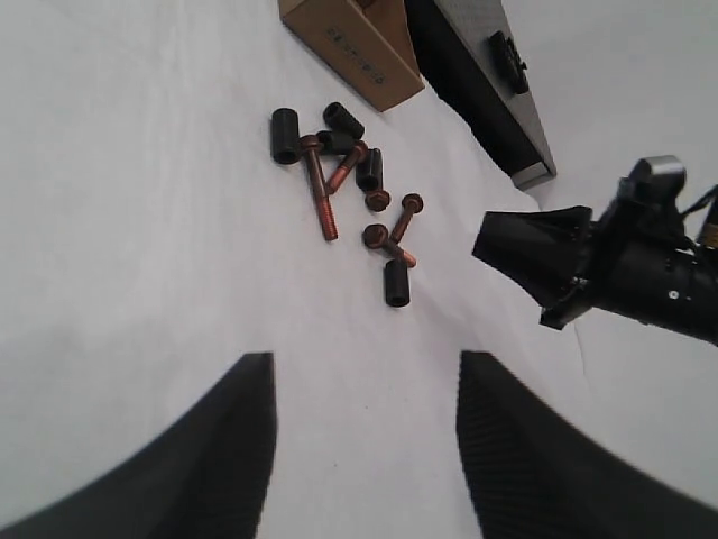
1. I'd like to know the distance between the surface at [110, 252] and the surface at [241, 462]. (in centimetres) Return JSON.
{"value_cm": 17.3}
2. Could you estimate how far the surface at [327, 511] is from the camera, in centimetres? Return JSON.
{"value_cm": 28.2}
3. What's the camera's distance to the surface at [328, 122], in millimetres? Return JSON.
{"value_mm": 432}
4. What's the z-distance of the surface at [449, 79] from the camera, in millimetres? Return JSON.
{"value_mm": 764}
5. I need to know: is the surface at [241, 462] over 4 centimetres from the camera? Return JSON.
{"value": true}
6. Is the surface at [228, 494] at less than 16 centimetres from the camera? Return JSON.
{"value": true}
